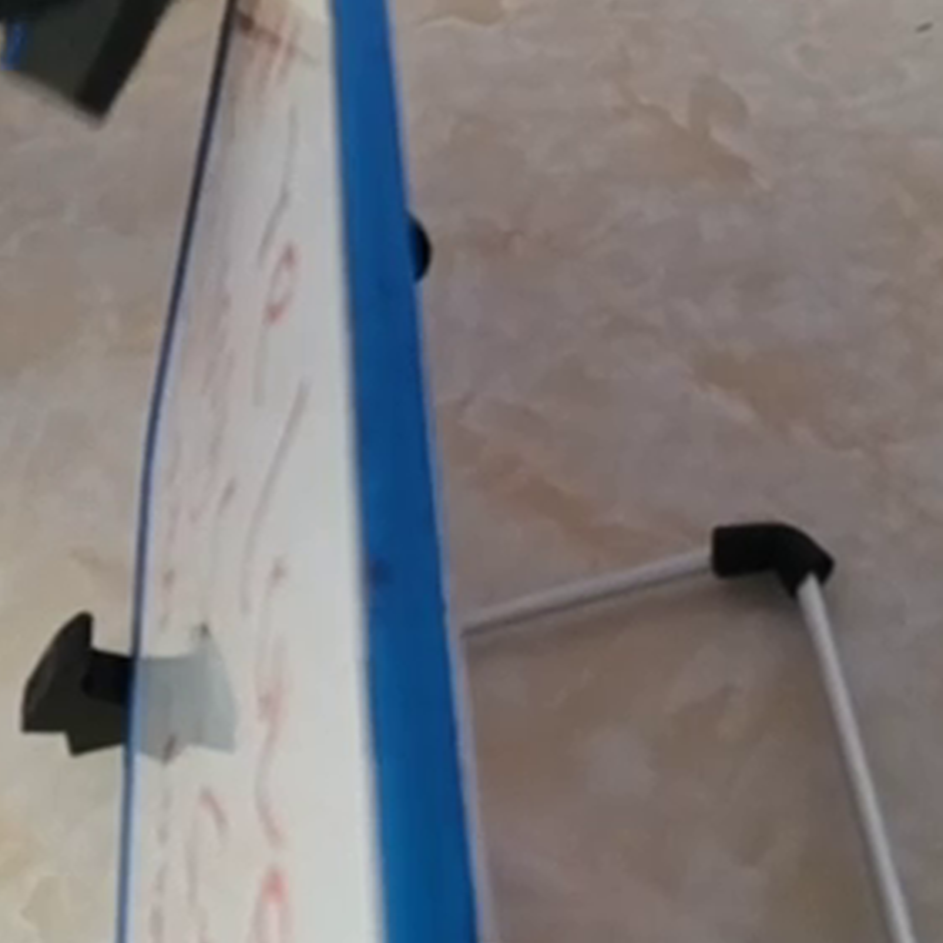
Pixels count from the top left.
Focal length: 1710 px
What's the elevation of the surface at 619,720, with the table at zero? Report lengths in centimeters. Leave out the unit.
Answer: 0.0
